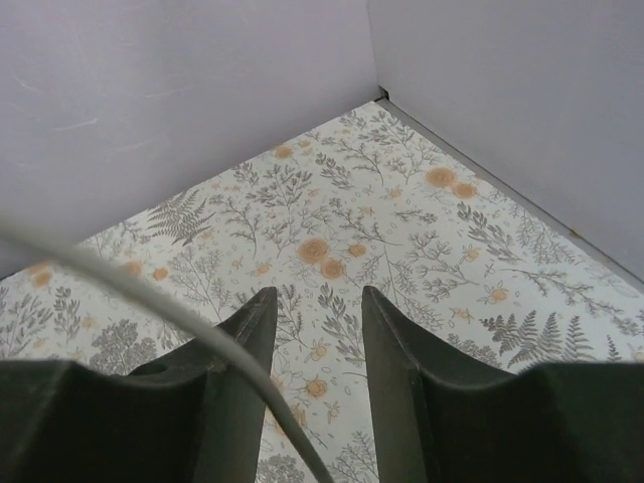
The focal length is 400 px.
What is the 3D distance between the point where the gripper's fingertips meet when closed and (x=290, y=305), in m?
0.310

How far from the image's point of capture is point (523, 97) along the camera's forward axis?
0.441 meters

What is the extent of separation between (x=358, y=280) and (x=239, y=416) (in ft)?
1.245

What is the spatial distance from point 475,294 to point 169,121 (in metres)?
0.496

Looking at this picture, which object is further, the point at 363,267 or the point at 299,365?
the point at 363,267

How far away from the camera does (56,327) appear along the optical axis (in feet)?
1.659

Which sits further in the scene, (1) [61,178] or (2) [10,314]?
(1) [61,178]

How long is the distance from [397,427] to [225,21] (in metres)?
0.612

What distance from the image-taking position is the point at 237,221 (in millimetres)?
564

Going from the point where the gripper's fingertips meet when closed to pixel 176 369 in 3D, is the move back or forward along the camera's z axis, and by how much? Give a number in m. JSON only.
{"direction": "back", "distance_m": 0.077}

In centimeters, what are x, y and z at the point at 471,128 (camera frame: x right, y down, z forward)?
(20.7, -16.3, 54.5)

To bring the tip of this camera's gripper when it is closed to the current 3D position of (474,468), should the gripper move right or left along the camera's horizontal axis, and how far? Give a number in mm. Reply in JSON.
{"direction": "right", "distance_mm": 20}

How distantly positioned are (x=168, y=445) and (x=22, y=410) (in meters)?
0.027

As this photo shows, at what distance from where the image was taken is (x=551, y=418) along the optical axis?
3.2 cm

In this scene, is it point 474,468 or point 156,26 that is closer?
point 474,468

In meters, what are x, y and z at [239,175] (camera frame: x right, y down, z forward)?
(-0.132, -0.113, 0.634)

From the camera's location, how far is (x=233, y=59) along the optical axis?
0.589 m

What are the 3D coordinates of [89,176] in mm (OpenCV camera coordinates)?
(-351, -104, 590)

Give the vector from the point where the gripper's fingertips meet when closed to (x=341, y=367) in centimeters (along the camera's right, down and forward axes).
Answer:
(2.1, 10.2, 24.5)

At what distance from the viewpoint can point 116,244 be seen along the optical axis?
1.929 ft

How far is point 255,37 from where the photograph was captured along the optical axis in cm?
58.3

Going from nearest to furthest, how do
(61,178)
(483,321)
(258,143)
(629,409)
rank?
1. (629,409)
2. (483,321)
3. (61,178)
4. (258,143)

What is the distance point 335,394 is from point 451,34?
45.4 cm

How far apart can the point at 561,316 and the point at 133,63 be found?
60.3cm

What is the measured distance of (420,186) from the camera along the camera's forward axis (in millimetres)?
534

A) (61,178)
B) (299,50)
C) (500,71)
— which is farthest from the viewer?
(299,50)

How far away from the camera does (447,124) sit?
59.0 centimetres
